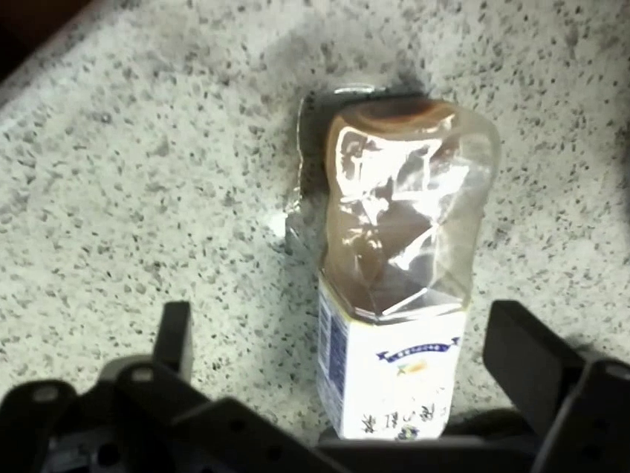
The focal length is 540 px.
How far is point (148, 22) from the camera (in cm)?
20.8
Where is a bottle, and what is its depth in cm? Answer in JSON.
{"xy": [413, 147], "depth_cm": 20.8}
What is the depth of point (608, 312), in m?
0.35
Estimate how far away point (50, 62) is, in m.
0.21
